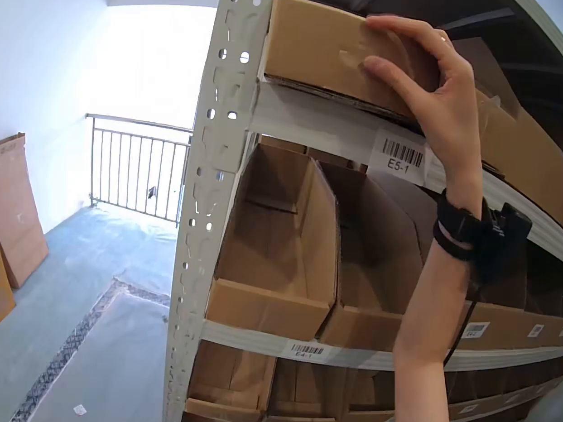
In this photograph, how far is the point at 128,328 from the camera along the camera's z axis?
157.0 cm

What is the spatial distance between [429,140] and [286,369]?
631 millimetres

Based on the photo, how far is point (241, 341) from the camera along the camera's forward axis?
36.6cm

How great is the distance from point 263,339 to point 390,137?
306 mm

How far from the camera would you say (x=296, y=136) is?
0.846 ft

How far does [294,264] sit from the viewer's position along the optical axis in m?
0.534

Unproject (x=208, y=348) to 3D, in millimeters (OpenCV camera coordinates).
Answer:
(-176, 356, 637)

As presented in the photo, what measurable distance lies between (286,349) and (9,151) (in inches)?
90.22

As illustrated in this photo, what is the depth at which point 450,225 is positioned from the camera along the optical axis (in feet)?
0.701

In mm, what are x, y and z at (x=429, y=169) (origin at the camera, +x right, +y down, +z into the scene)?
(162, -44, 268)

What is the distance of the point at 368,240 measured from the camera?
0.683 metres

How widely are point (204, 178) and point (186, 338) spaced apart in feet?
0.829

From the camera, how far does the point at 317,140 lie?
0.259 m

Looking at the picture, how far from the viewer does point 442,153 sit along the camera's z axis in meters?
0.193

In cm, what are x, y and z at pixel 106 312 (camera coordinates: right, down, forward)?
(-128.6, 78.1, 169.2)

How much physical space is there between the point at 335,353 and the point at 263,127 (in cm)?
33.7

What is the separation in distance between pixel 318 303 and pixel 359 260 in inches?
14.15

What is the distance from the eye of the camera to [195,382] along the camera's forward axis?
539 mm
